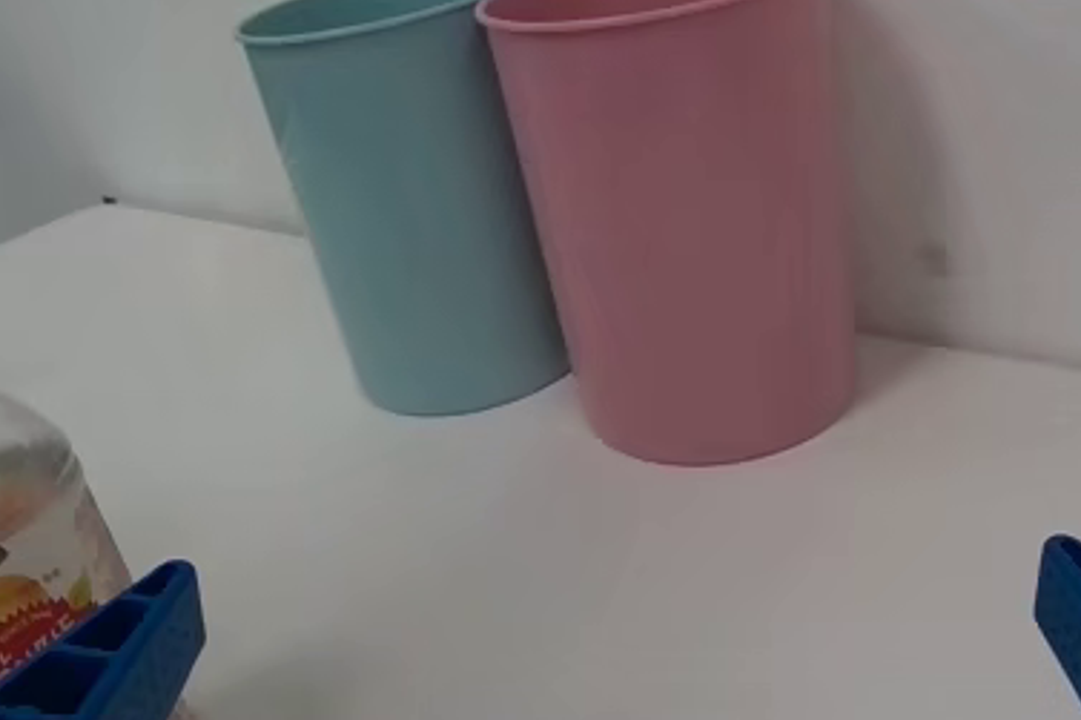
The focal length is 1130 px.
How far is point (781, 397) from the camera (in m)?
0.533
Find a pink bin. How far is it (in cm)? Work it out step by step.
Position in the image: (683, 202)
Edges: (541, 242), (841, 167)
Size in pixels = √((841 − 541)² + (242 − 167)²) = 309 px
True size ≈ 14.6 cm
Depth = focal length × true size / size in pixels = 1130 × 14.6 / 309 = 53.4 cm
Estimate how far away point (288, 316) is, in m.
0.797
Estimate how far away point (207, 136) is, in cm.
96.4
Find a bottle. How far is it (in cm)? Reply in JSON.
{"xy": [7, 543], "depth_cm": 33.8}
